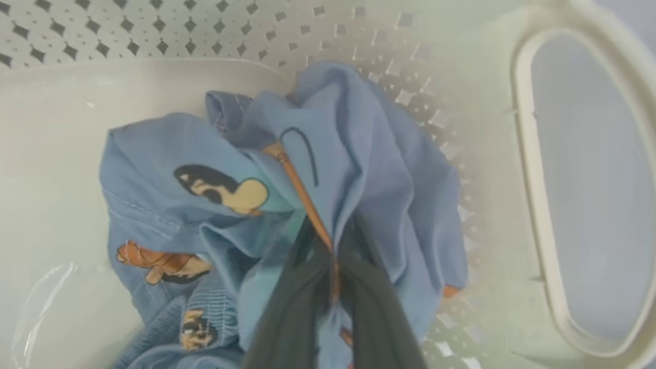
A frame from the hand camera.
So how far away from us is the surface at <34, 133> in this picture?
16.3 centimetres.
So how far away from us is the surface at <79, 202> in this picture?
17.8 centimetres.
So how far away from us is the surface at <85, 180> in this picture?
17.6 centimetres.
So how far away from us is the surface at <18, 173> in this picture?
16.3 centimetres.
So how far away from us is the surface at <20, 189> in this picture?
16.5 centimetres.
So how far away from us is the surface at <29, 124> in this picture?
16.0 centimetres.
